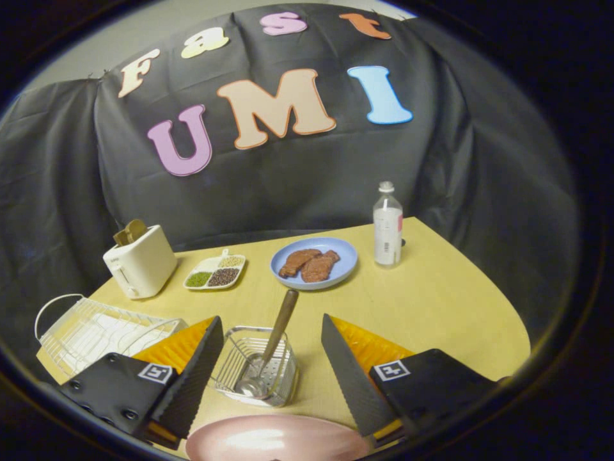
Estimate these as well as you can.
Give the depth of the point at 309,98 relative to the camera.
(A) 4.531 m
(B) 1.154 m
(C) 2.287 m
(D) 0.582 m
D
Is it the point at 257,242 or the point at 197,270 that's farther from the camera?
(A) the point at 257,242
(B) the point at 197,270
A
How far do you reckon the point at 199,137 is from the point at 197,270?
(A) 0.844 m
(B) 0.351 m
(C) 0.545 m
(D) 1.307 m
C
The point at 199,137 — depth?
(A) 1.087 m
(B) 0.629 m
(C) 1.879 m
B
